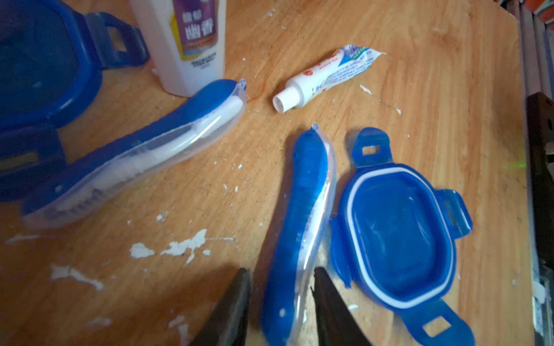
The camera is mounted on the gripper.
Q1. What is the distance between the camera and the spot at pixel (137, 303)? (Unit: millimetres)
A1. Approx. 83 mm

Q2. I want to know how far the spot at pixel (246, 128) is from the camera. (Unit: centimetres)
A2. Approx. 12.0 cm

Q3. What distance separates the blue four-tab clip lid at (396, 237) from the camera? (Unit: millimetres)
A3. Approx. 124 mm

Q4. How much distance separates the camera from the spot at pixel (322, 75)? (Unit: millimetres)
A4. Approx. 123 mm

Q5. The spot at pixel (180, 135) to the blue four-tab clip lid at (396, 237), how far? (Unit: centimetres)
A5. Approx. 13.8 cm

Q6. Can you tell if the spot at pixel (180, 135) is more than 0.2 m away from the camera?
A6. No

